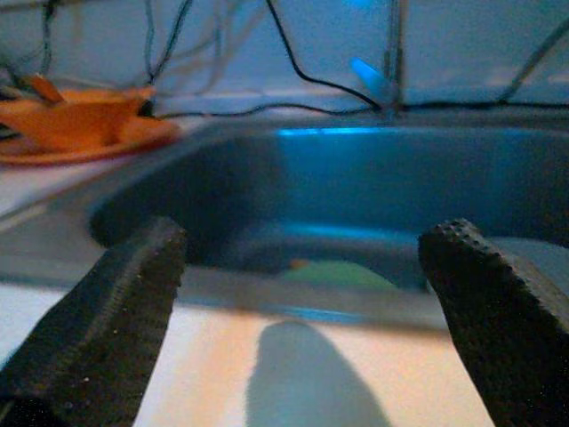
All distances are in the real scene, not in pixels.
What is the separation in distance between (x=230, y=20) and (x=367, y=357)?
1.763 ft

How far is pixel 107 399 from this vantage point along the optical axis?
6.2cm

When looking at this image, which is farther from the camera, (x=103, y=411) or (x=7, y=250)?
(x=7, y=250)

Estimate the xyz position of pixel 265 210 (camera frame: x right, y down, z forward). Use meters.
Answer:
(-0.030, 0.005, 0.516)

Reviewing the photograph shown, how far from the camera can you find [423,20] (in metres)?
0.482

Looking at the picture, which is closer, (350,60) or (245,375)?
(245,375)

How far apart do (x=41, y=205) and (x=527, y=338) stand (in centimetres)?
31.2

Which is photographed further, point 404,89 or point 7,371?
point 404,89

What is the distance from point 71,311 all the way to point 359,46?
1.735ft

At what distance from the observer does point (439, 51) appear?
0.495 metres

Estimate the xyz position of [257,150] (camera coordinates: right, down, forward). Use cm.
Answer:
(-4.0, -7.7, 49.2)

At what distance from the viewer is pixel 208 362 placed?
0.119 m

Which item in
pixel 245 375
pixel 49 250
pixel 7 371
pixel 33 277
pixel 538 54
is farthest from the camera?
pixel 538 54

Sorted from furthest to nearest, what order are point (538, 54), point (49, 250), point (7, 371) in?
point (538, 54)
point (49, 250)
point (7, 371)

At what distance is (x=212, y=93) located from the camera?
23.58 inches

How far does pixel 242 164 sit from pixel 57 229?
0.917 ft

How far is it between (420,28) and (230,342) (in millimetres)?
507

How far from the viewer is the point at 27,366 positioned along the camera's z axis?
5.3cm

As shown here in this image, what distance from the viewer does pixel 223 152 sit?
1.544 ft

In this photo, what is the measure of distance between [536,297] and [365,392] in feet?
0.191

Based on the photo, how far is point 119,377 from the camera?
0.213 ft

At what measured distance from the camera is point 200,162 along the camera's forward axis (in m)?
0.438

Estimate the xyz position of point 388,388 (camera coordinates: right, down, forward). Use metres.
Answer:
(0.029, 0.052, 0.102)
